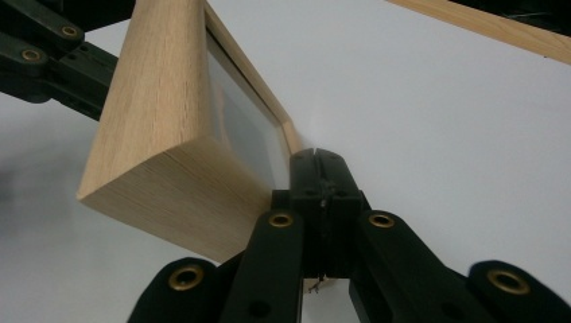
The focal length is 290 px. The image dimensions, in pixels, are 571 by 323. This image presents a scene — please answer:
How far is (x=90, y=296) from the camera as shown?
16.1 centimetres

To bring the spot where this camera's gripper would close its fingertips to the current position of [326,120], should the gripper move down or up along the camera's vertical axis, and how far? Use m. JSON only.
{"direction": "up", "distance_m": 0.040}

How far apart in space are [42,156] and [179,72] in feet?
0.78

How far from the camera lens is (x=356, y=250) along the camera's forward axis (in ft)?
0.25

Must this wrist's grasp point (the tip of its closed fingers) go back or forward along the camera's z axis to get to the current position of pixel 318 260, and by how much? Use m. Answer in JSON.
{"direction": "back", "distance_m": 0.030}

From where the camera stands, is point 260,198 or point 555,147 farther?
point 555,147

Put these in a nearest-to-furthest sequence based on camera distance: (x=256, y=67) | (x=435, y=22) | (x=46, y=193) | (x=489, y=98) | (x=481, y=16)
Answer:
(x=46, y=193)
(x=489, y=98)
(x=256, y=67)
(x=435, y=22)
(x=481, y=16)

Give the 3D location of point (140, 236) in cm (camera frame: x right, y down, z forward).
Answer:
(-9.1, 4.7, 18.3)

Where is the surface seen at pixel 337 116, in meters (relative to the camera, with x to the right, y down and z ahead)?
(0.043, -0.037, 0.239)

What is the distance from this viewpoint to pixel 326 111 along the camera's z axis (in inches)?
9.63

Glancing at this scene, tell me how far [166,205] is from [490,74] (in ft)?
0.97

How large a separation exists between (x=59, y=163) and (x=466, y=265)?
0.953 feet

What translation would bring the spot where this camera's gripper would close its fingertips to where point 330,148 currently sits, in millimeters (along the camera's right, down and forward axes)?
(25, -16, 105)

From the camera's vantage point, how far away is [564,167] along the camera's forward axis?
0.19 m

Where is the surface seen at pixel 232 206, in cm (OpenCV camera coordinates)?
(-1.4, 1.2, 8.0)

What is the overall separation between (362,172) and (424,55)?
0.538 ft

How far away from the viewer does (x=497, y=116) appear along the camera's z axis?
0.737ft

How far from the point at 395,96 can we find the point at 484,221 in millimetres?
123

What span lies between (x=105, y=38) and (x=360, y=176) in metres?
0.37

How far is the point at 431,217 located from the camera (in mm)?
174

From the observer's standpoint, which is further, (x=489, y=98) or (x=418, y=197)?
(x=489, y=98)

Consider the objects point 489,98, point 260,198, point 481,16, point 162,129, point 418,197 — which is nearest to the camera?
point 162,129

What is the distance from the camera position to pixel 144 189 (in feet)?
0.21

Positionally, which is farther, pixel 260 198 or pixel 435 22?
pixel 435 22

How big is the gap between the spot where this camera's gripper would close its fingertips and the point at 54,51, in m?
0.11

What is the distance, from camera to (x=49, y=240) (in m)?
0.19

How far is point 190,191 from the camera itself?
2.73 inches
